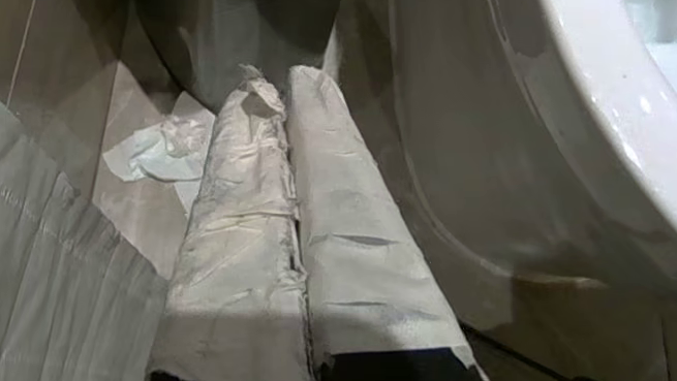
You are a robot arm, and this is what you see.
(1) How far back from the lens is the bowl near 547,9?
Solution: About 366 mm.
(2) What is the distance between the camera and pixel 29,335?
Solution: About 261 mm.
(3) What is the distance between the camera and pixel 577,306?
Solution: About 755 mm.
(4) How far apart are pixel 130,190 and the bowl near 547,9 in real space, point to point?
Solution: About 498 mm.
(5) From the camera, how far is pixel 130,190?
Solution: About 720 mm.
(6) Does the camera see pixel 190,71 from a shorter distance than pixel 597,98?
Solution: No.
(7) please estimate depth for pixel 647,161
Solution: About 344 mm.
(8) Tell me the distance from the camera to pixel 33,221.
Solution: About 246 mm.
